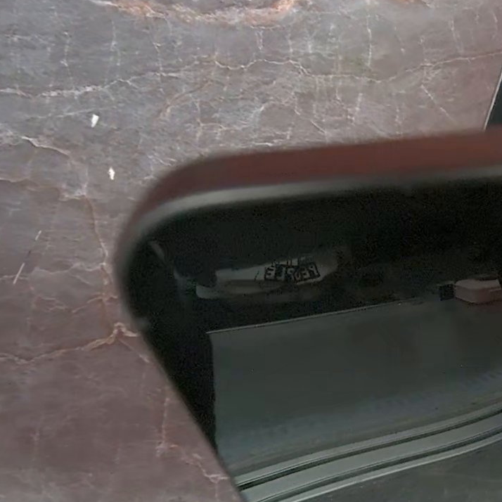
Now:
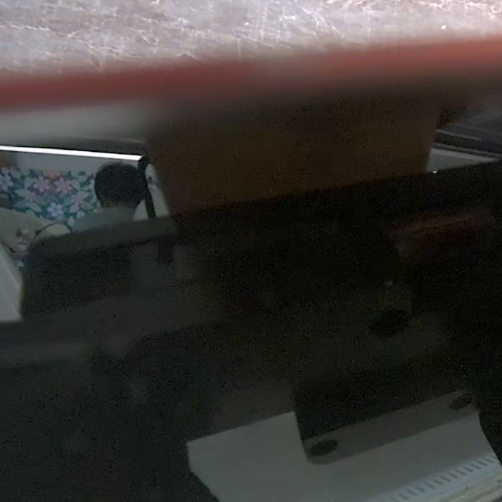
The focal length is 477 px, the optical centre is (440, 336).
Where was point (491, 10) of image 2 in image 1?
out of view
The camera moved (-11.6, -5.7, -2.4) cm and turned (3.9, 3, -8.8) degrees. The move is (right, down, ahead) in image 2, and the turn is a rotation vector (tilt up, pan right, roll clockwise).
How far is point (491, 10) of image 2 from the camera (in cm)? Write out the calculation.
Same point in image 1: out of view, so can't triangulate
Depth ≈ 31.3 cm
